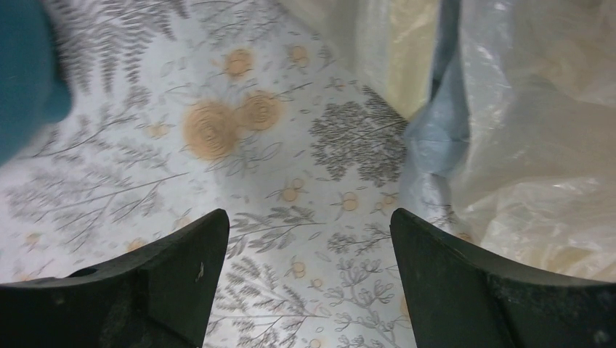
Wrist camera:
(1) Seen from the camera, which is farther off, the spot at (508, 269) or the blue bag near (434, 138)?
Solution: The blue bag near (434, 138) is farther.
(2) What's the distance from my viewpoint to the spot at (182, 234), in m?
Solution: 0.108 m.
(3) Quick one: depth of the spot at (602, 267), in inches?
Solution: Depth: 5.2 in.
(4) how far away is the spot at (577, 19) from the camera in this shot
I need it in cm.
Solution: Somewhere near 11.4 cm.
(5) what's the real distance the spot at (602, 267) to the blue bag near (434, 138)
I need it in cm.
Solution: Estimated: 10.2 cm.
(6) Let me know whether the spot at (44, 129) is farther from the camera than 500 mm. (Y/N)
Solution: N
